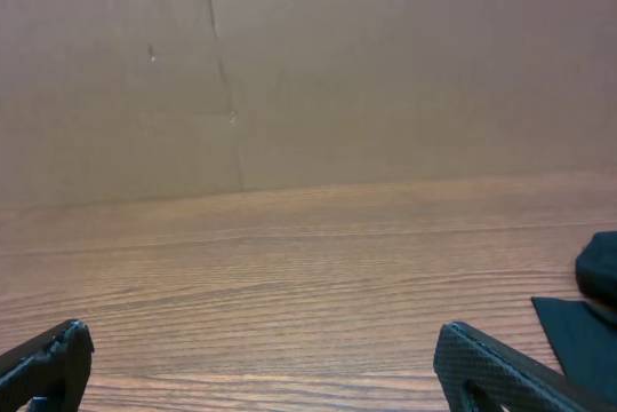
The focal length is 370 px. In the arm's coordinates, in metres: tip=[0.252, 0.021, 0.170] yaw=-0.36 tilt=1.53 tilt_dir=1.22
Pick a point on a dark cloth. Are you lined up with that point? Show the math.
Dark cloth: at (587, 330)
Going straight down, the gripper lands: below the image
Error right in the image ≈ 0.243 m
Error up in the image ≈ 0.155 m
Image right, in the arm's axes = (cos(yaw), sin(yaw)) = (cos(-0.36), sin(-0.36)) = (0.936, -0.352)
Image up, in the arm's axes = (-sin(yaw), cos(yaw)) = (0.352, 0.936)
Move = error right × image right + error up × image up = 0.243 × (0.936, -0.352) + 0.155 × (0.352, 0.936) = (0.282, 0.060) m
Goal = tip + move = (0.252, 0.021) + (0.282, 0.060) = (0.534, 0.081) m
Distance to move = √(0.282² + 0.060²) = 0.288 m
Lined up (within 0.02 m)? 0.288 ≥ 0.02, so no
